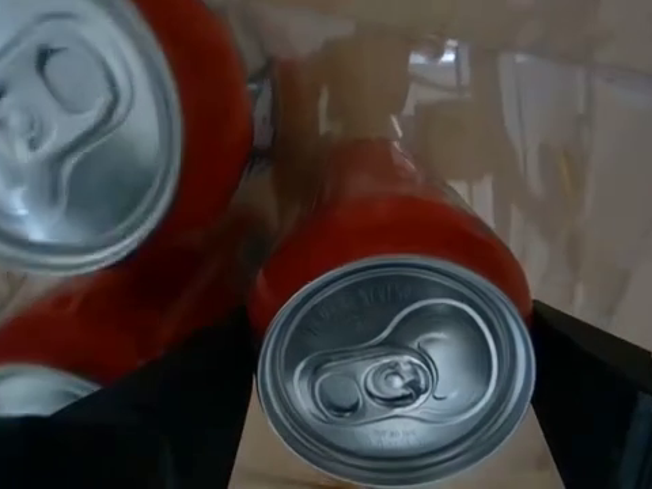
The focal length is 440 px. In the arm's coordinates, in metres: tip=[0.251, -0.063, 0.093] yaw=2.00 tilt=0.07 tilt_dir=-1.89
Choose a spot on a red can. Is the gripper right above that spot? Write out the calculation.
Red can: at (394, 347)
Where the gripper would land: (376, 325)
Gap right in the picture ~ 0.002 m
Gap up in the picture ~ 0.008 m, ignoring height (the point only appears below the landing spot because of the viewpoint)
Picture right, in the arm's axes = (cos(yaw), sin(yaw)) = (cos(2.00), sin(2.00)) = (-0.416, 0.909)
Picture up, in the arm's axes = (-sin(yaw), cos(yaw)) = (-0.909, -0.416)
Move = gap right * picture right + gap up * picture up = 0.002 * (-0.416, 0.909) + 0.008 * (-0.909, -0.416) = (-0.008, -0.002) m
Target = tip + move = (0.251, -0.063) + (-0.008, -0.002) = (0.243, -0.065) m
Length of the move = sqrt((-0.008)**2 + (-0.002)**2) = 0.008 m
Lined up (within 0.02 m)? 0.008 < 0.02, so yes
